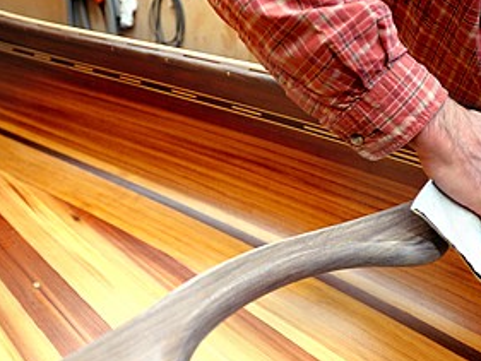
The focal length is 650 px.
> Checking: how far is the shirt cuff near (391, 110) from my camera right now? Reply in plain English.
It's 26 inches away.
> Checking: how far is the sanding cloth near (466, 219) from my camera right now? Reply in plain English.
It's 27 inches away.
> Checking: how far is the spot at pixel (416, 81) from my camera right now? Reply in plain English.
It's 26 inches away.
> Checking: how far is the spot at pixel (276, 5) from my camera right now? Reply in plain English.
It's 25 inches away.
> Checking: how far is the spot at pixel (454, 204) from my camera right now? Reply in plain English.
It's 28 inches away.
> Checking: how far is the spot at pixel (370, 254) from my camera right now? Reply in plain English.
It's 27 inches away.
